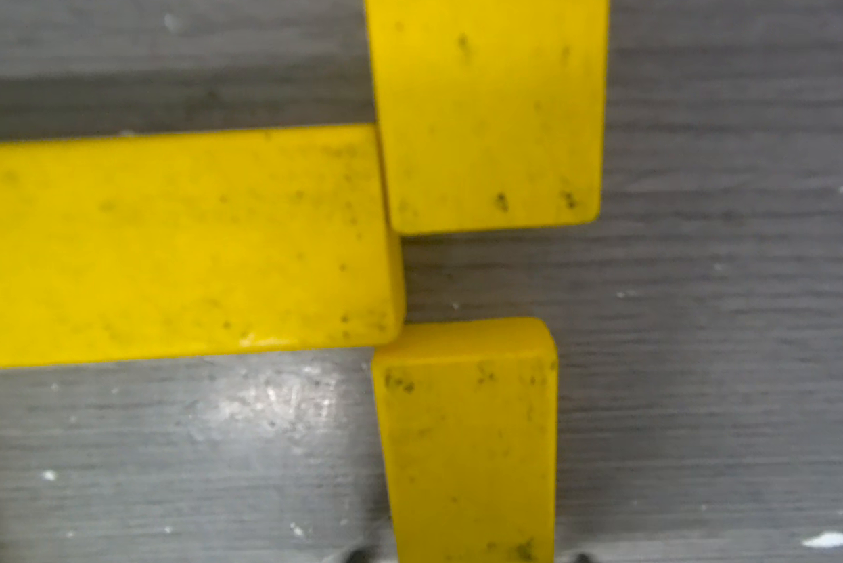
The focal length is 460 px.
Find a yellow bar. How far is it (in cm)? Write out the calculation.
Location: (202, 244)
Edges: (119, 138), (131, 358)
Span in pixels = sqrt((131 - 119)^2 + (358 - 138)^2) = 220 px
Actual span ≈ 2.8 cm
Depth = focal length * actual span / span in pixels = 460 * 2.8 / 220 = 5.9 cm
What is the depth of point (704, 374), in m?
0.09
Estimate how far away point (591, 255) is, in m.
0.08
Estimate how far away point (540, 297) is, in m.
0.08
